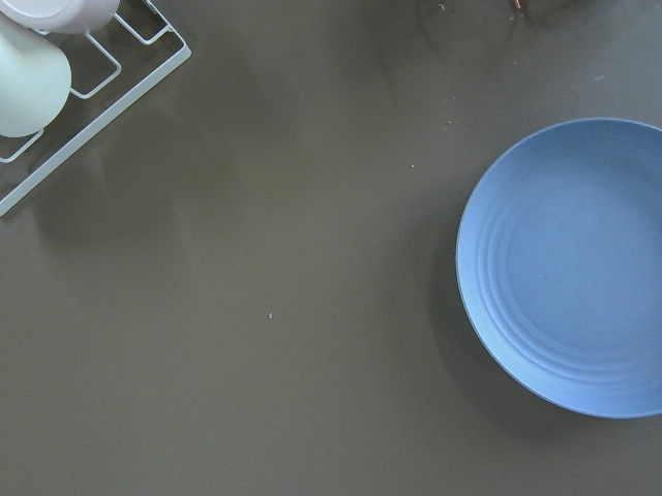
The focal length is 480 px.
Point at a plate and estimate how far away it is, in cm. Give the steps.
Pixel: (560, 260)
Opposite edges: (559, 124), (559, 404)
Size in the image = 404 - 124 = 280 px
Physical size ~ 21.2 cm
Distance from the camera = focal length * physical size / size in the image = 480 * 21.2 / 280 = 36.3 cm
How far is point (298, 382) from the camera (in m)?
0.383
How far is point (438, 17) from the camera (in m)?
0.419
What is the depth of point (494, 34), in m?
0.415
